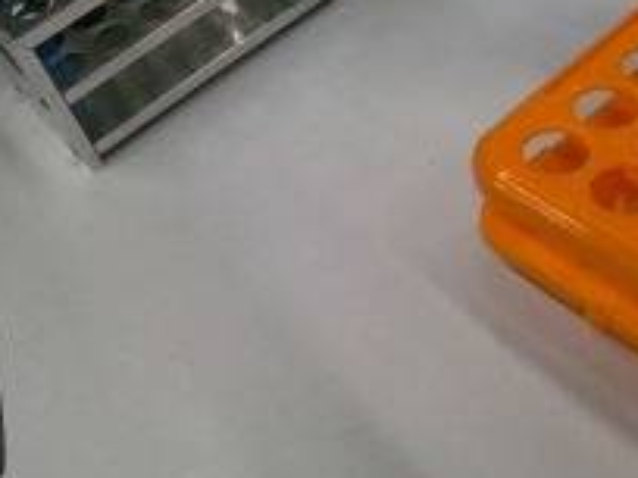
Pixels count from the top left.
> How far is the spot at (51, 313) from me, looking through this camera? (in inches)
10.3 inches
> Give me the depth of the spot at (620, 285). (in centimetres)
19.4 centimetres
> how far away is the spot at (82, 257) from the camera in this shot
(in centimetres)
27.9 centimetres
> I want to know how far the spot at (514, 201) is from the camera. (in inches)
7.9 inches
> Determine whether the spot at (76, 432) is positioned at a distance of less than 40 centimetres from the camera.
yes
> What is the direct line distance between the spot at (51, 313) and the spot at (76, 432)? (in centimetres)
5.6 centimetres
